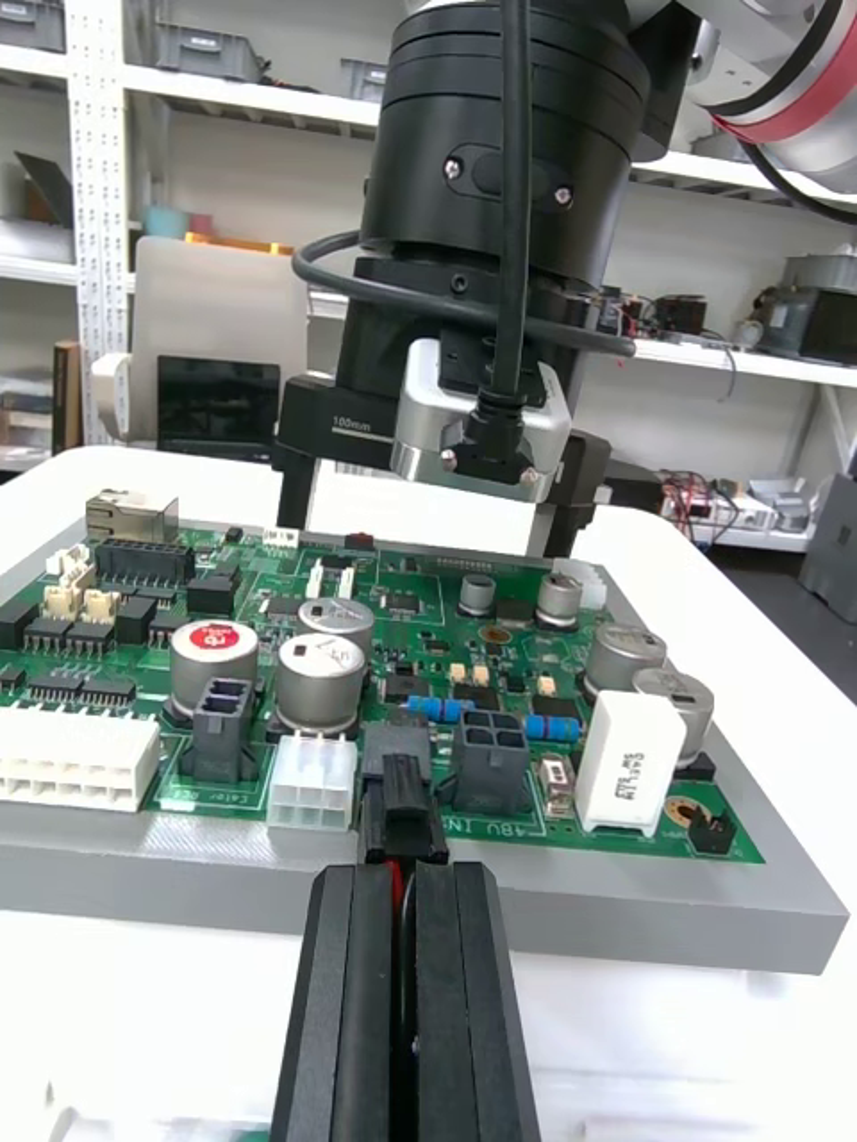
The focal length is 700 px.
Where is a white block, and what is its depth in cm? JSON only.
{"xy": [624, 757], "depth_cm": 12.8}
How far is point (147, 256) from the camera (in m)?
1.662
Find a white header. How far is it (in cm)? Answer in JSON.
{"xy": [316, 784], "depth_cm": 12.3}
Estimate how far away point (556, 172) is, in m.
0.208
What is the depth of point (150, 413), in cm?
174.2
